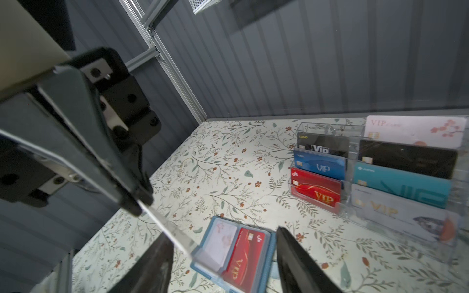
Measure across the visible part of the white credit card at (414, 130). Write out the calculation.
Real size ~ 3.3 cm
Opposite edges: (414, 144), (415, 116)
Size in pixels = sqrt((415 - 414)**2 + (144 - 116)**2) = 28 px
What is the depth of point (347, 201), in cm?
25.3
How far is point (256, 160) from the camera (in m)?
0.462
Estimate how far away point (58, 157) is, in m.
0.068
